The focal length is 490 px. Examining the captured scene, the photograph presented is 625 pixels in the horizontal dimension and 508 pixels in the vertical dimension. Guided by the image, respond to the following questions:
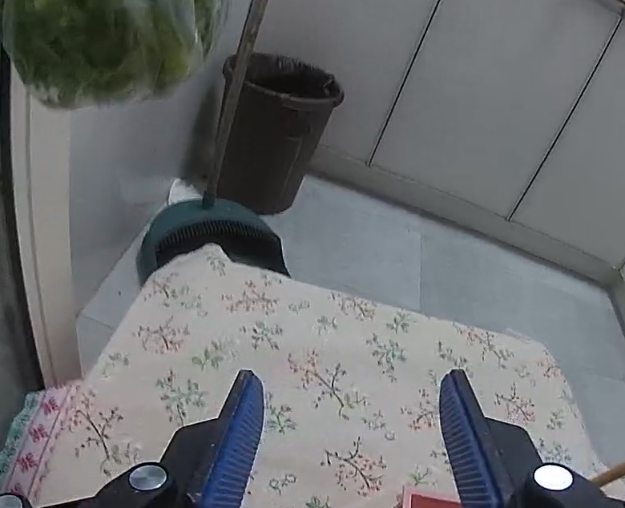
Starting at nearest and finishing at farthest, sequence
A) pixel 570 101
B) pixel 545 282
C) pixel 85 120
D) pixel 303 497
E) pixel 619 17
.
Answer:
pixel 303 497 < pixel 85 120 < pixel 619 17 < pixel 570 101 < pixel 545 282

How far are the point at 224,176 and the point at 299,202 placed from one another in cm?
21.5

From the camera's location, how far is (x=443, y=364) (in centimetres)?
51.3

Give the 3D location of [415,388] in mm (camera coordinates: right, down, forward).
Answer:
(103, 137, 482)

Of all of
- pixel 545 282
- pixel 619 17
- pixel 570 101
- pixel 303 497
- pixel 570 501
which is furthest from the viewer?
pixel 545 282

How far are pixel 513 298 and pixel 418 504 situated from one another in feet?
3.11

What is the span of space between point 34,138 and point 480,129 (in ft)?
3.44

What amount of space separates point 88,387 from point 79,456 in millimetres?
66

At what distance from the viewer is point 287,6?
3.396ft

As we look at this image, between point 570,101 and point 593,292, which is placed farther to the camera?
point 593,292

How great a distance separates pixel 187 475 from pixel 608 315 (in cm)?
143.2

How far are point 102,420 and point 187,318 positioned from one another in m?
0.14

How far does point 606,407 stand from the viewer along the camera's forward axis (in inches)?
36.66

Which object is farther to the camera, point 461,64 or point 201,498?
point 461,64

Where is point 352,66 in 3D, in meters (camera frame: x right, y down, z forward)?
(0.089, -0.438, 1.096)

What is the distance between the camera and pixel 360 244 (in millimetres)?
1126

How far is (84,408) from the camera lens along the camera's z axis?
368 mm

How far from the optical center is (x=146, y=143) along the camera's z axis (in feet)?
2.65

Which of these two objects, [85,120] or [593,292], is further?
[593,292]

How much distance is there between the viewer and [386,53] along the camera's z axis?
1.06 meters

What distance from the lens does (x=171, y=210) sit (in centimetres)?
88.2

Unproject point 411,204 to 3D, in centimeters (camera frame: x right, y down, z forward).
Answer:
(26.1, -13.1, 128.6)

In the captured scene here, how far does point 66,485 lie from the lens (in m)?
0.31
